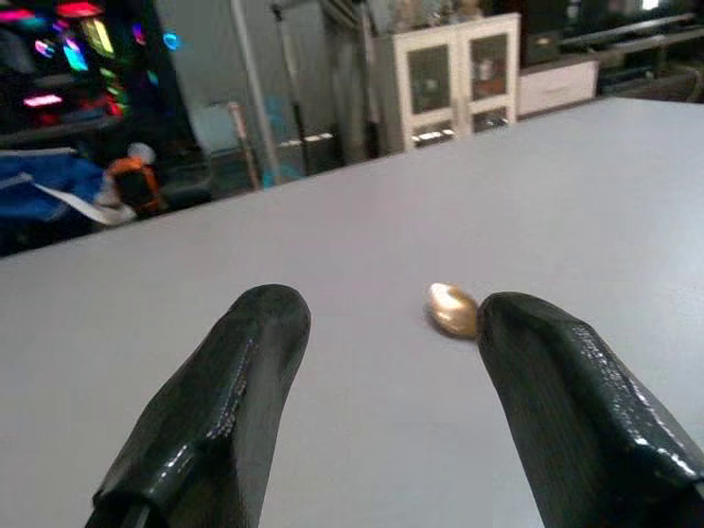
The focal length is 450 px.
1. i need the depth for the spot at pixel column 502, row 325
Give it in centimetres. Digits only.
9.4
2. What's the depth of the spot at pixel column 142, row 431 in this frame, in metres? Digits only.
0.060
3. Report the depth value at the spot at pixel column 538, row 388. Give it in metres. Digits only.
0.076
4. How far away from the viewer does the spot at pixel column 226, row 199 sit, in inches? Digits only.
31.8
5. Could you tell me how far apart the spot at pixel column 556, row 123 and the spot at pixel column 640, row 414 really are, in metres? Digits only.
0.972
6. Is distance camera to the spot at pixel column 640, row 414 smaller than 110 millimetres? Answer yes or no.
Yes.
